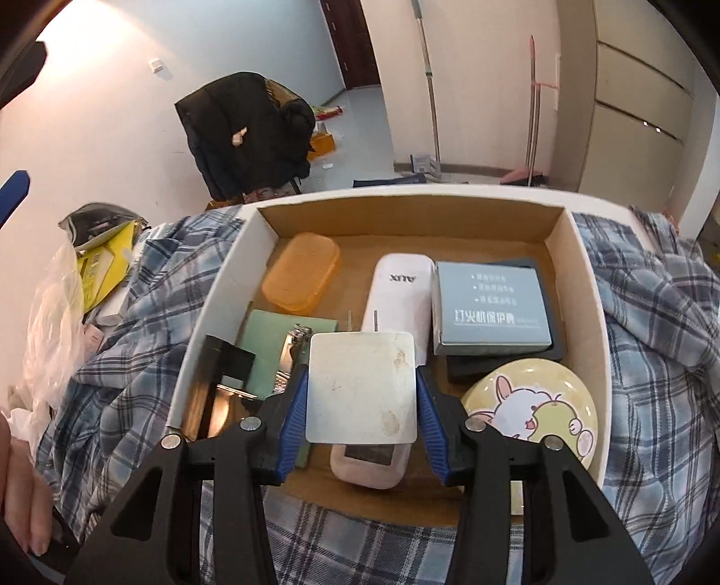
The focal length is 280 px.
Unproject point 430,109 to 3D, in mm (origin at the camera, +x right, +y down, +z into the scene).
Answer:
(375, -1000, 1164)

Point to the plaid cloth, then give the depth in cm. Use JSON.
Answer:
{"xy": [135, 351], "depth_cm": 19.6}

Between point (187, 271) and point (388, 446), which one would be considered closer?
point (388, 446)

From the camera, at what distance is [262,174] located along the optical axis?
120.2 centimetres

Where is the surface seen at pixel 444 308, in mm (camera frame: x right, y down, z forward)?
(41, 4, 129)

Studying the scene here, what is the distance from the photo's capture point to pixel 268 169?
1.183 m

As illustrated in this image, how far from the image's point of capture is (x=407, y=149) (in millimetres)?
1448

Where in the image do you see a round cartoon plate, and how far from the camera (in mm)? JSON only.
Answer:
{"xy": [533, 412], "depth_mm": 89}

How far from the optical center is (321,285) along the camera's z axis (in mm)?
188

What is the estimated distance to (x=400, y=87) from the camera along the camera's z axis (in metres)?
1.108

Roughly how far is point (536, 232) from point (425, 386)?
14.7cm

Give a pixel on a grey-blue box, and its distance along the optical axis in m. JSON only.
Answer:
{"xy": [491, 311], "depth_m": 0.127}

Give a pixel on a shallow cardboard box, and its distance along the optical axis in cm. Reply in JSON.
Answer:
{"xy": [585, 288], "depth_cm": 11.9}

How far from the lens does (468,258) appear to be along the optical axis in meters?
0.181

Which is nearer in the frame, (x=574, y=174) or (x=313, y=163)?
(x=574, y=174)

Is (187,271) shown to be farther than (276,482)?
Yes

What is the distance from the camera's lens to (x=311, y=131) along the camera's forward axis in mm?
1126

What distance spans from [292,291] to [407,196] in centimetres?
10.1

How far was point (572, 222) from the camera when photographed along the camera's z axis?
0.434 feet

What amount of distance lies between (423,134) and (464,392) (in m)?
1.555

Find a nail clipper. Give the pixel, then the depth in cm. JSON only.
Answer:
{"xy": [293, 349], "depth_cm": 16.4}

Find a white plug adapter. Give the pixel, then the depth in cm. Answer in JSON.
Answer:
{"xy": [361, 387], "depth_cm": 10.7}

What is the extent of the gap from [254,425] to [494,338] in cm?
10.9
